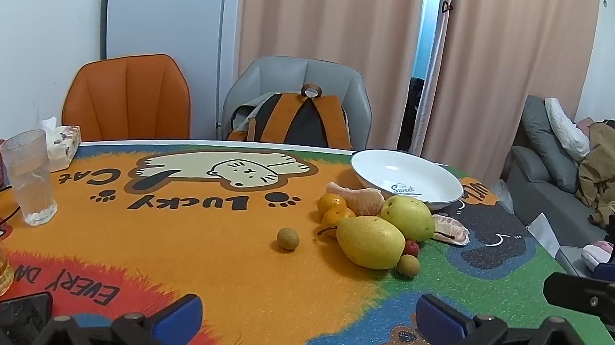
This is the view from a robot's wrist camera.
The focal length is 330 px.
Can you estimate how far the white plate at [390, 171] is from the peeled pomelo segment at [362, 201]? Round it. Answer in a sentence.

The actual distance between the peeled pomelo segment at [362, 201] and the white plate at [390, 171] is close to 20 centimetres.

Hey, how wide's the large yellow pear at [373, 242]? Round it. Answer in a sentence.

Side to side, the width of the large yellow pear at [373, 242] is about 8 centimetres.

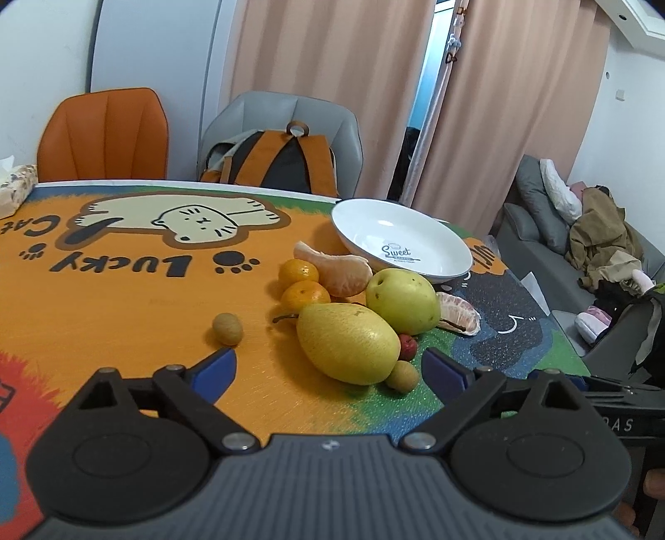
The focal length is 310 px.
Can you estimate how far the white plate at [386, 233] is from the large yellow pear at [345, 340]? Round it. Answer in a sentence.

The actual distance between the large yellow pear at [345, 340] and the white plate at [386, 233] is close to 29 centimetres.

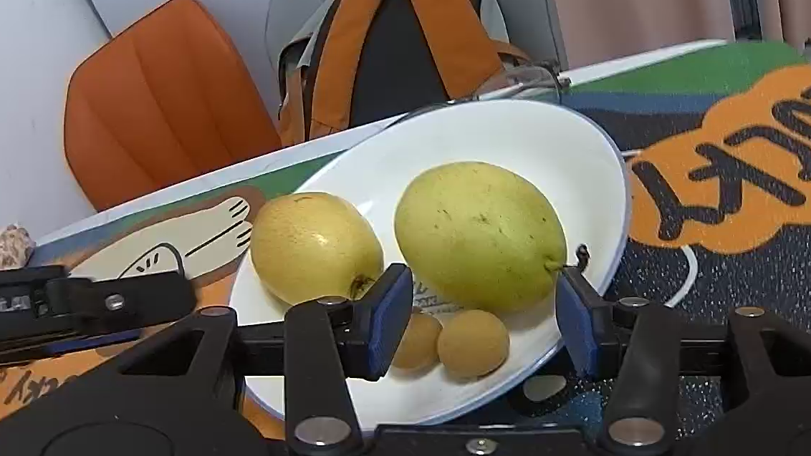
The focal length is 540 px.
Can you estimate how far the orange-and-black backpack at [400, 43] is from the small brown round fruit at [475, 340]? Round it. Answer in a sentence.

The actual distance between the small brown round fruit at [475, 340] and the orange-and-black backpack at [400, 43] is close to 51 centimetres.

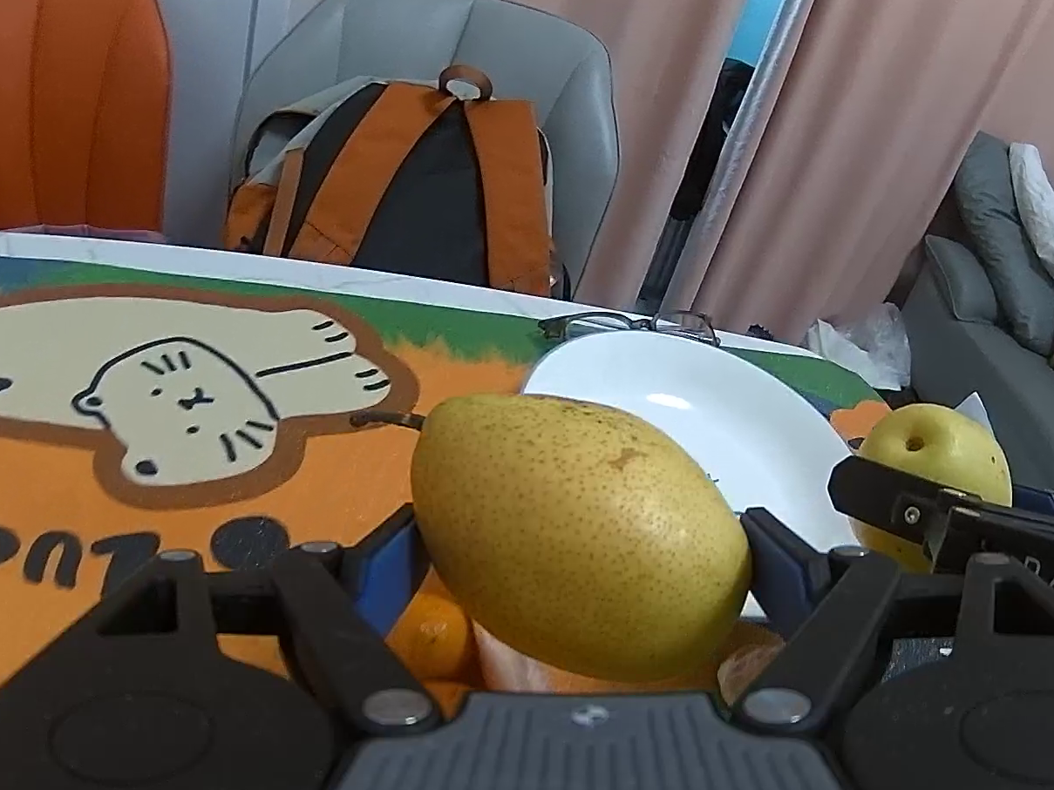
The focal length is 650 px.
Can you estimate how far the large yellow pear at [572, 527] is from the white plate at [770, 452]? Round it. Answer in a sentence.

The actual distance between the white plate at [770, 452] and the large yellow pear at [572, 527] is close to 31 centimetres.

